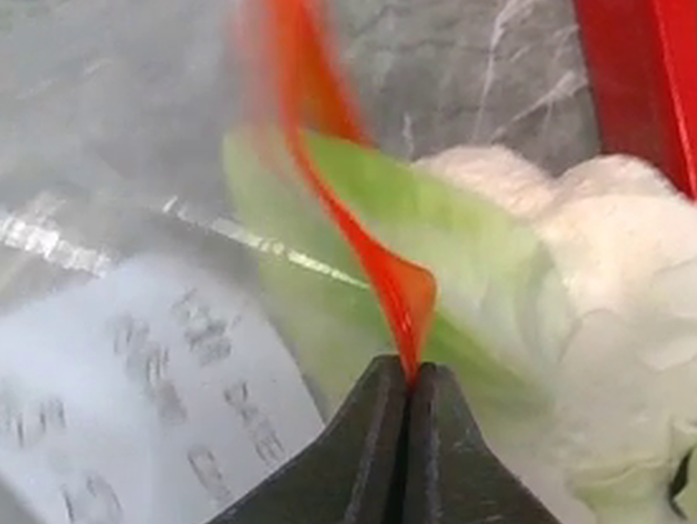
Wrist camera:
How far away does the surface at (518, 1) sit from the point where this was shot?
Maybe 35.8 centimetres.
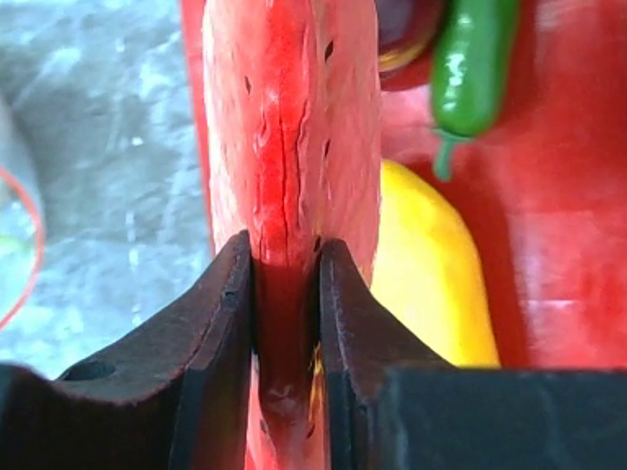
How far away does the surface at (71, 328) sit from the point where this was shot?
Maybe 42.5 centimetres.
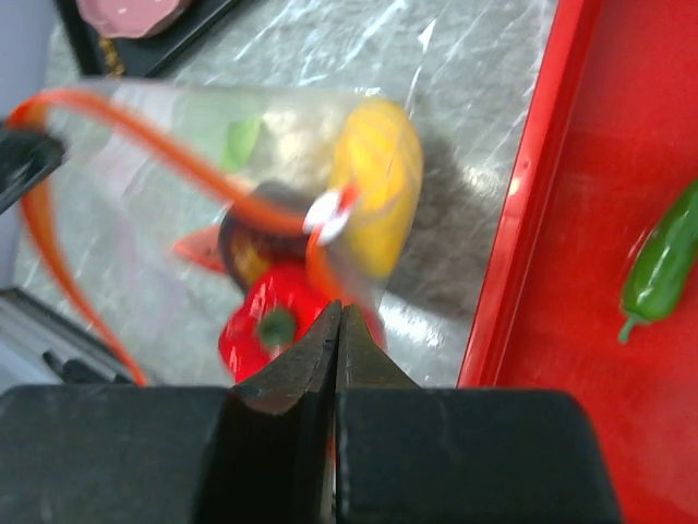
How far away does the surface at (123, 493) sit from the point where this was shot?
Maybe 2.9 centimetres.
